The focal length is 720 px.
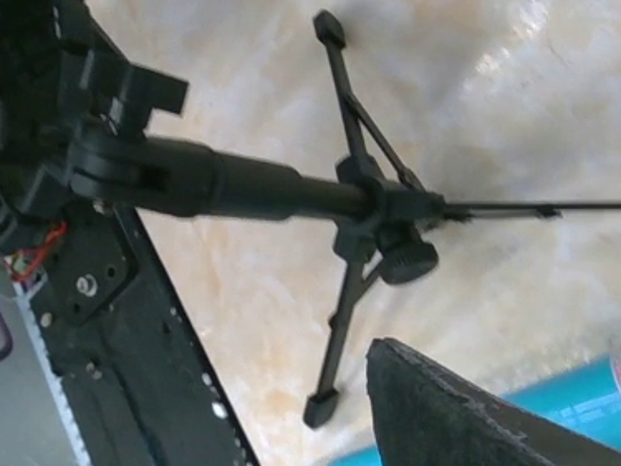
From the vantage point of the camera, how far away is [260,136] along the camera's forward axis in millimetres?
385

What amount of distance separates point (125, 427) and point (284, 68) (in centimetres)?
22.9

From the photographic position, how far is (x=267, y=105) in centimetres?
38.3

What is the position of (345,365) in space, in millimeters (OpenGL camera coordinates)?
(15, -64, -351)

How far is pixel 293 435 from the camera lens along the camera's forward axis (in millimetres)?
364

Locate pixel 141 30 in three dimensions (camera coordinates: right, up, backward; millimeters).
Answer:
(-106, 127, -440)

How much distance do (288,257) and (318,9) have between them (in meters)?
0.126

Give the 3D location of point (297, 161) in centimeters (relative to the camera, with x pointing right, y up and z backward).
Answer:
(-0.8, 3.6, -37.1)

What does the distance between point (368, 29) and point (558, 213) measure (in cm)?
12.4

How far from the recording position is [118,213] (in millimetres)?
441

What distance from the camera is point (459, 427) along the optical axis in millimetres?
107

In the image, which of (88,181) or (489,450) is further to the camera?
(88,181)

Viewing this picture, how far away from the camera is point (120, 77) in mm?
166

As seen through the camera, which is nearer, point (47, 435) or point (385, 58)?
point (385, 58)

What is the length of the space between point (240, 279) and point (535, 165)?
15.8 centimetres

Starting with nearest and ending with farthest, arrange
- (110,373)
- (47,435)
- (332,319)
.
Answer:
(332,319) → (110,373) → (47,435)

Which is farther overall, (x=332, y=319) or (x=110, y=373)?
(x=110, y=373)

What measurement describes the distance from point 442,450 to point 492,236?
0.213m

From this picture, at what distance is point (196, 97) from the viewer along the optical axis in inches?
16.19

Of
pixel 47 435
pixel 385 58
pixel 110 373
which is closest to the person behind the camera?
pixel 385 58

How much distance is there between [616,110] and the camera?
295 millimetres

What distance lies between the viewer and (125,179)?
16.7 cm

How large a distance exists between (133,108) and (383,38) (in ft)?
0.676
